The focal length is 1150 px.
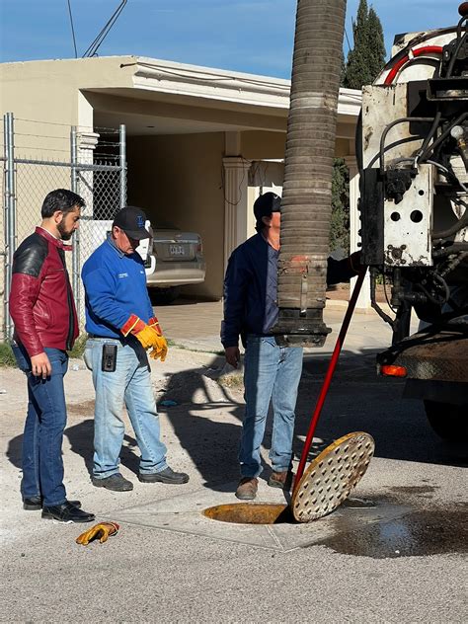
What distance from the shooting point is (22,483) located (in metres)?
7.14

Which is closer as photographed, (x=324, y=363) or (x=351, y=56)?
(x=324, y=363)

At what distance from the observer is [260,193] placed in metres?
20.1

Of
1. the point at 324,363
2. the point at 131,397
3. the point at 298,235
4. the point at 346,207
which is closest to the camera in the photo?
the point at 298,235

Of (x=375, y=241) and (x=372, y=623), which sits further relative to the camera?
(x=375, y=241)

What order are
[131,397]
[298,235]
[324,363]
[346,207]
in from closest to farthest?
[298,235], [131,397], [324,363], [346,207]

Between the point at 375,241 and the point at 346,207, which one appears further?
the point at 346,207

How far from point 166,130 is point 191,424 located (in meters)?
10.1

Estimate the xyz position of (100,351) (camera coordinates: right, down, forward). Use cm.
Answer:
(-88, 26, 755)

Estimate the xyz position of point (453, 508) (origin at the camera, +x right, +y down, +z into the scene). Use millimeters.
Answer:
(1363, 1222, 7121)

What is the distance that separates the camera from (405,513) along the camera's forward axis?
7.00 metres

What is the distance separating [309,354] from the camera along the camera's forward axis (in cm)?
1395

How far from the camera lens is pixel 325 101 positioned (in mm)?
6262

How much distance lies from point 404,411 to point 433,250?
361 cm

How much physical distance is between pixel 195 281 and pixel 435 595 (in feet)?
45.0

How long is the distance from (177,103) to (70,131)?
2.34 metres

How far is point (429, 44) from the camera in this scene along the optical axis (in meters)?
7.85

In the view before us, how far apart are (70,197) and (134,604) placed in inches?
106

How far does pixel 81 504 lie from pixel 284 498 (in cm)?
130

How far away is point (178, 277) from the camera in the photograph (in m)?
18.5

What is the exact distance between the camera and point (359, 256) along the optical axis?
7.51 metres

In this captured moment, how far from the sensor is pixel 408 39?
315 inches

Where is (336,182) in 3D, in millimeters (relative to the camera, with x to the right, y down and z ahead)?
(2288, -2907, 25703)
